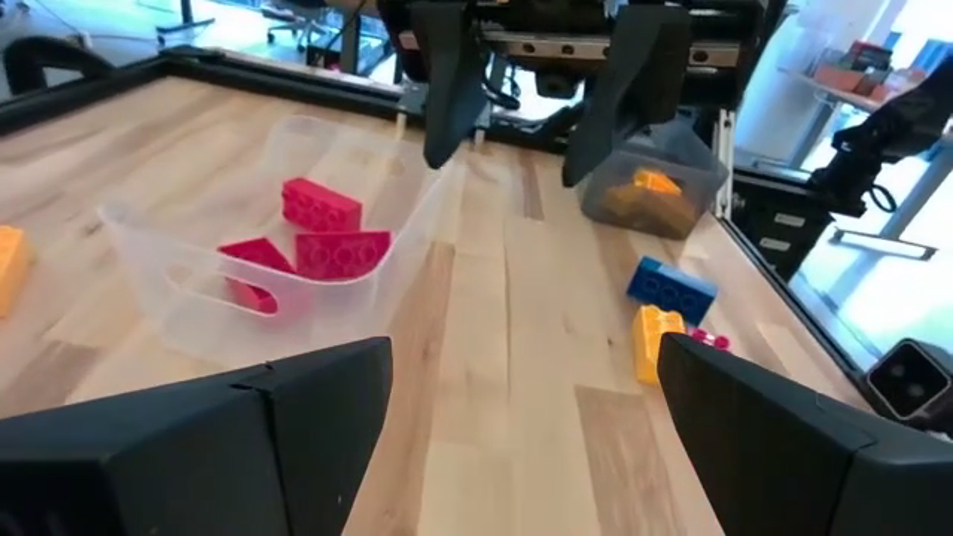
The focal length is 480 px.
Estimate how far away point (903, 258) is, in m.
3.148
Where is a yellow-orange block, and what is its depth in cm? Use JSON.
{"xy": [657, 320], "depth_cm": 35.3}
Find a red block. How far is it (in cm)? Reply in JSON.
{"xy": [319, 209], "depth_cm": 37.0}
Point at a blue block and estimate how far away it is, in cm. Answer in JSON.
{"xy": [663, 288], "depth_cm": 39.5}
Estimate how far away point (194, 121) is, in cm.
52.7
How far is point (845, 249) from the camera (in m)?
3.102
